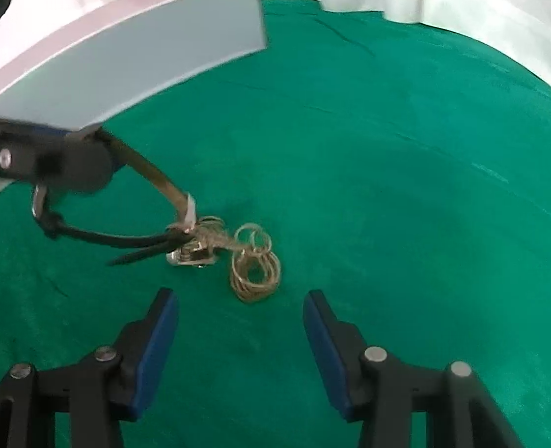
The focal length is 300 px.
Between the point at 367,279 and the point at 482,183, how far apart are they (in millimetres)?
121

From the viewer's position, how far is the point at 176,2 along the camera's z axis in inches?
9.16

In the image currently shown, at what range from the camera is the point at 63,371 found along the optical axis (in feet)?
0.212

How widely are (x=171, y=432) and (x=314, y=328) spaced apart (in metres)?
0.086

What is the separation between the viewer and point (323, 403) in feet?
0.384

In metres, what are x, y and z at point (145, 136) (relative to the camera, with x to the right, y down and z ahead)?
(-0.116, -0.079, 0.245)

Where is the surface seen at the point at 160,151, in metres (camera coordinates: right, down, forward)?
(-0.094, -0.059, 0.230)

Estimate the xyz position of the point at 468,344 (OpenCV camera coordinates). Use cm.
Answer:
(10.1, 6.1, 12.3)

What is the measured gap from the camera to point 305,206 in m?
0.184

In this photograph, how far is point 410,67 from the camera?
0.923ft

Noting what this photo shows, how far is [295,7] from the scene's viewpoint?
43.5 centimetres

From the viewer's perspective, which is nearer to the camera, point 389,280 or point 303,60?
point 389,280

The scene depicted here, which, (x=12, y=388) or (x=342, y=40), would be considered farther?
(x=342, y=40)

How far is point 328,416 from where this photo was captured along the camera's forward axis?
0.372 ft

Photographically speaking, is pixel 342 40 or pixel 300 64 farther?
pixel 342 40

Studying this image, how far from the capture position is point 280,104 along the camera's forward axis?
0.252 m

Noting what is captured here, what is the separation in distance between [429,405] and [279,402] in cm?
7.1

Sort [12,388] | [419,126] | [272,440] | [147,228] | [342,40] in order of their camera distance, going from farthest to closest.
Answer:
[342,40] → [419,126] → [147,228] → [272,440] → [12,388]

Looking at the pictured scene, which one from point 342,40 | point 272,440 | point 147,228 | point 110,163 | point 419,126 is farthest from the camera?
point 342,40

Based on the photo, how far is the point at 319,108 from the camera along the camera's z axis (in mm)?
244

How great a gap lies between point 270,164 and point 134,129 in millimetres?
146

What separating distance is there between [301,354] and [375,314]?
41 mm

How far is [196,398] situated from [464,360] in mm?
132
